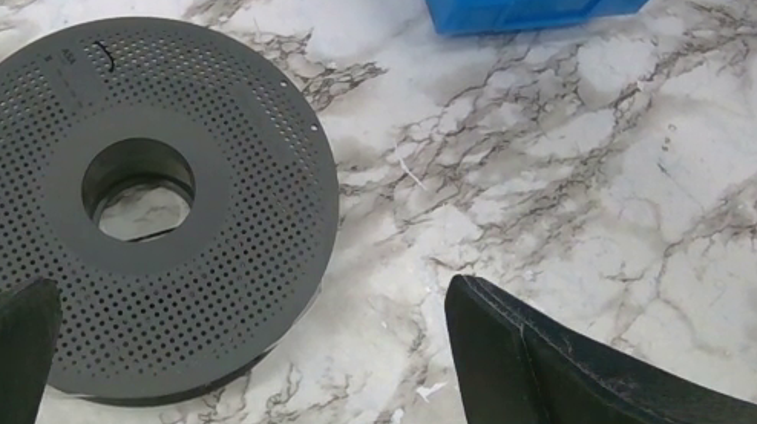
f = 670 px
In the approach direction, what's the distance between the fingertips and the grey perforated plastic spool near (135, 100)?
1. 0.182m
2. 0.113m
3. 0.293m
1.
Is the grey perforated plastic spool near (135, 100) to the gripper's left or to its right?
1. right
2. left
2.
